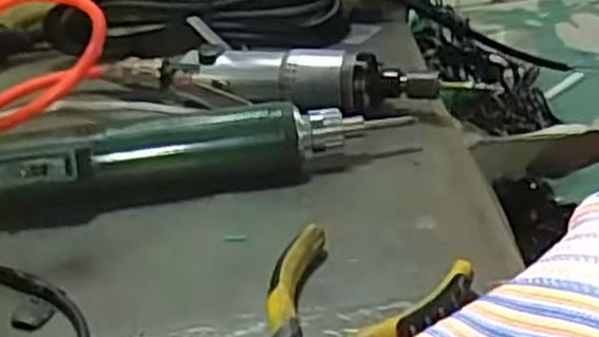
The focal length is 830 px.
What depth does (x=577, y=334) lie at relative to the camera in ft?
0.617

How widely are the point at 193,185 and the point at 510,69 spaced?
62.92 inches

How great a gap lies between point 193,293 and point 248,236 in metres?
0.051

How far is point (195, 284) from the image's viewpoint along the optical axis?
41.5cm

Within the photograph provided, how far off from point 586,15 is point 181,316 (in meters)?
2.618

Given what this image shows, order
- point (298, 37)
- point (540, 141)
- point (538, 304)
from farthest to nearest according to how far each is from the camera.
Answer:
point (540, 141) → point (298, 37) → point (538, 304)

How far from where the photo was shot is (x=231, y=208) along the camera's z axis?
0.467m

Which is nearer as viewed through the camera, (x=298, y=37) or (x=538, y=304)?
(x=538, y=304)

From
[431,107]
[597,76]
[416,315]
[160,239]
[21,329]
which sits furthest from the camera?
[597,76]

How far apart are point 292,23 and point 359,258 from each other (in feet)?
0.976

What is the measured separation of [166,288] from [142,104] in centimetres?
21.4

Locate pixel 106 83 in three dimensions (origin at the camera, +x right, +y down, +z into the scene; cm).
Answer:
(-14.0, -6.1, 61.1)

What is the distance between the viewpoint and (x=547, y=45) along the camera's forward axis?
2421 millimetres

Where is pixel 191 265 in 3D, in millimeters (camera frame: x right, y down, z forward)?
(-55, 50, 428)

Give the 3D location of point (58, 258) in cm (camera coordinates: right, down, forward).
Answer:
(-12.5, 4.7, 43.6)

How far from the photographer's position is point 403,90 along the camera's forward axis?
21.37 inches

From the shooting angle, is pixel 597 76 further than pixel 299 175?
Yes

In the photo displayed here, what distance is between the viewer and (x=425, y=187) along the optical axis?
0.470 m

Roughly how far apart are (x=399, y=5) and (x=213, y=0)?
161 mm

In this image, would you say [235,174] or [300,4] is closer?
[235,174]

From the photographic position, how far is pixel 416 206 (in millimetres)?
452

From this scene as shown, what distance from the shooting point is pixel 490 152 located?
145.1cm

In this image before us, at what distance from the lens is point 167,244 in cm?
44.5
